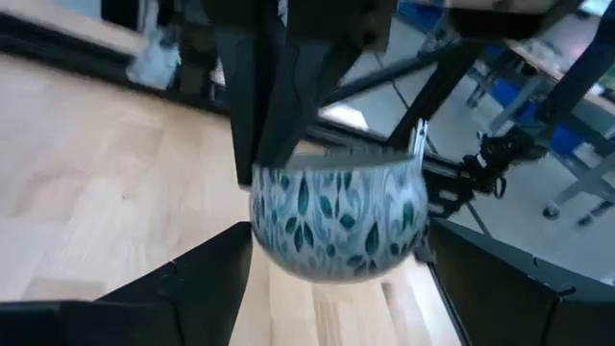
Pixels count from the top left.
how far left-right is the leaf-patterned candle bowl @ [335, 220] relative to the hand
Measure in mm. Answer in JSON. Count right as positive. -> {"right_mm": -3}
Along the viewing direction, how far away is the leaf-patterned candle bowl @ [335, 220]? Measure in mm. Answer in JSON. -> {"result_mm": 85}
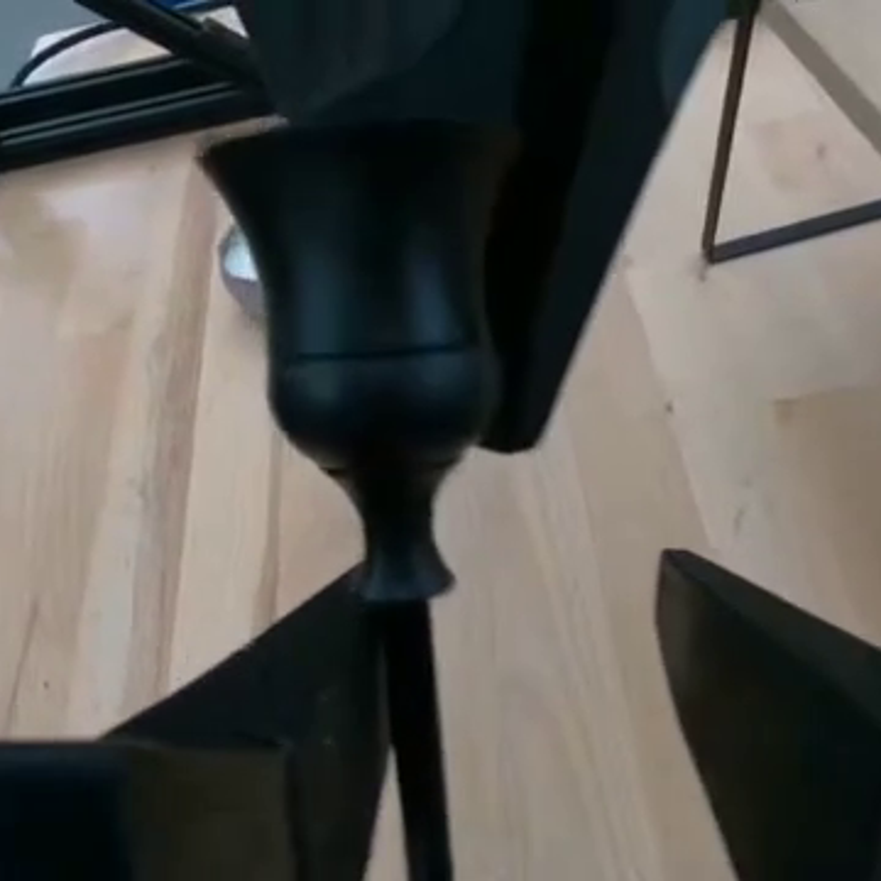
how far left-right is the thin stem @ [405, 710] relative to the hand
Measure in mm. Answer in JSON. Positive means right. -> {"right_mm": -15}
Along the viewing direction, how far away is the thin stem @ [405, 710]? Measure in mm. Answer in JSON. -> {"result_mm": 88}
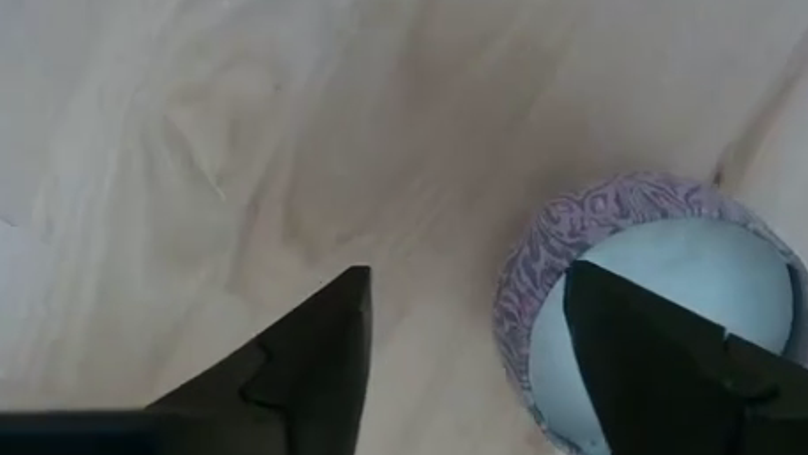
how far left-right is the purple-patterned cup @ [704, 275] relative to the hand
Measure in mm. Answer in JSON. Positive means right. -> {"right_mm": 50}
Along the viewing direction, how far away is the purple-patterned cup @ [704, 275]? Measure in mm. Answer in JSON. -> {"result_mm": 117}
